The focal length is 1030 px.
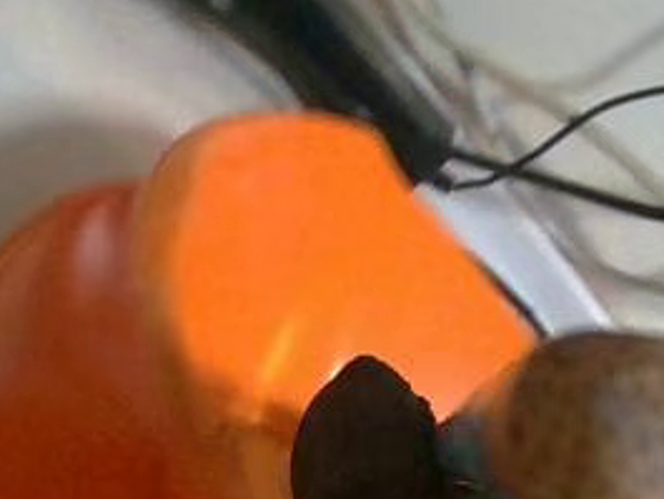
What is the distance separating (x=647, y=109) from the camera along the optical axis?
0.509 metres

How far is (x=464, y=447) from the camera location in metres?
0.077

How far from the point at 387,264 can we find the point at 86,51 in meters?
0.145

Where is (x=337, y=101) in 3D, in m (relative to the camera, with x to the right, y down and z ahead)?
(0.003, -0.065, 0.468)

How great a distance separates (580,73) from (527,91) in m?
0.036

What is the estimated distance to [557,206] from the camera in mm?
531

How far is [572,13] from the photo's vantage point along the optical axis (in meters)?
0.508

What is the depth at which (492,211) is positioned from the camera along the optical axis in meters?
0.530

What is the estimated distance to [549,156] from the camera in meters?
0.507

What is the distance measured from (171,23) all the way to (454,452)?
0.341 m

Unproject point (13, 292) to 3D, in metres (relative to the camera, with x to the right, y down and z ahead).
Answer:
(-0.056, 0.008, 0.182)

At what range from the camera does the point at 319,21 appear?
0.465m

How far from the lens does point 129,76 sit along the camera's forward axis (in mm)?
344

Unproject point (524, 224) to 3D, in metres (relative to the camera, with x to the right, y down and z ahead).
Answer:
(0.102, -0.012, 0.533)

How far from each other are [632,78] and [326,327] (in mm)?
355

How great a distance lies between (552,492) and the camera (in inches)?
2.54

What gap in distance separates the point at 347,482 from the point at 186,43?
1.113 feet
